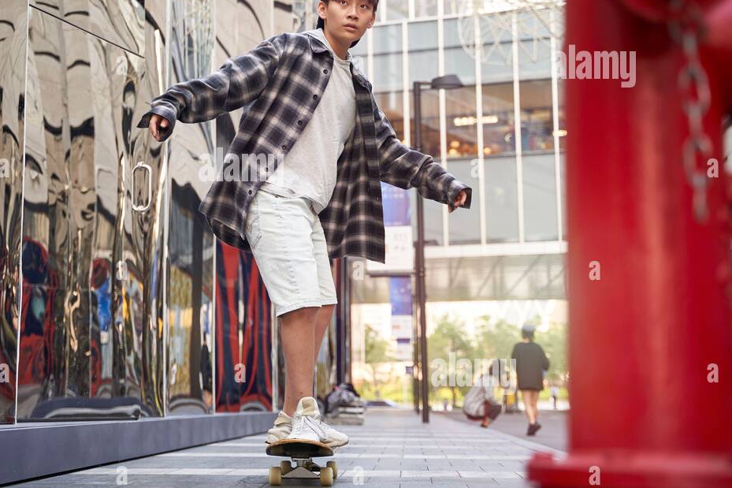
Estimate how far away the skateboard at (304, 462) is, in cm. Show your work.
Endpoints: (269, 470), (338, 471)
Physical size ≈ 27.2 cm
Size in the image = √((338 - 269)² + (471 - 470)²) = 69 px
Focal length ≈ 1040 px
Depth = focal length × physical size / size in the image = 1040 × 27.2 / 69 = 410.0 cm
